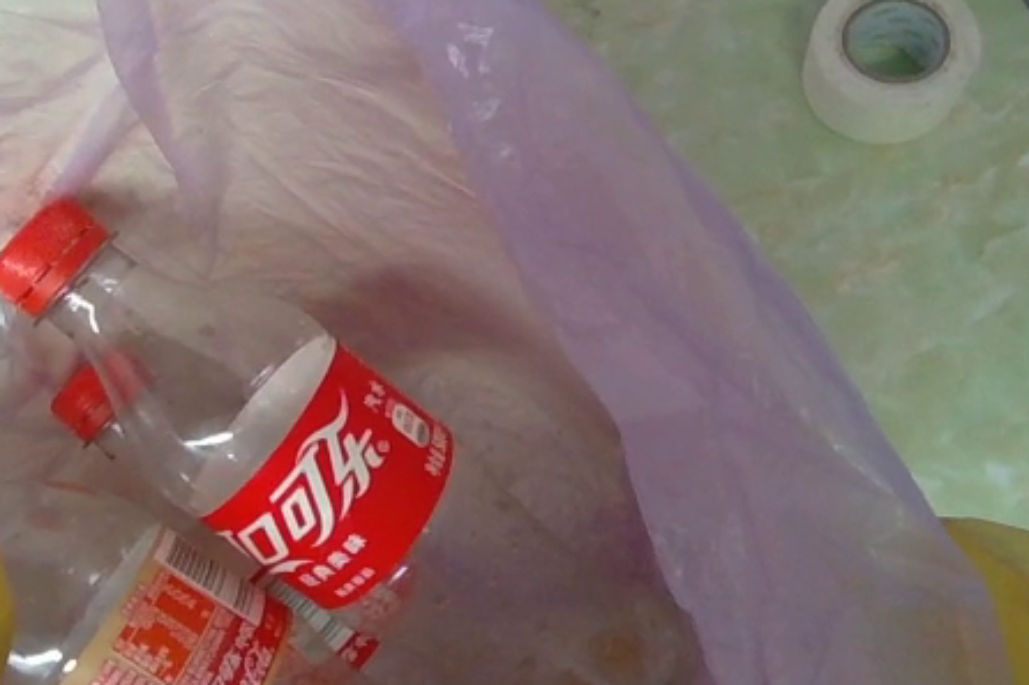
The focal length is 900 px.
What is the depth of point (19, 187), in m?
0.233
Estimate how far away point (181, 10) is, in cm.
18.6
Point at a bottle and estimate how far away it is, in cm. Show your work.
Location: (259, 427)
Edges: (280, 581), (417, 406)
Size in pixels = sqrt((417 - 280)^2 + (581 - 406)^2) = 222 px
Physical size: about 5.9 cm
Depth = focal length * physical size / size in pixels = 900 * 5.9 / 222 = 23.9 cm
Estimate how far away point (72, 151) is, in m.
0.228
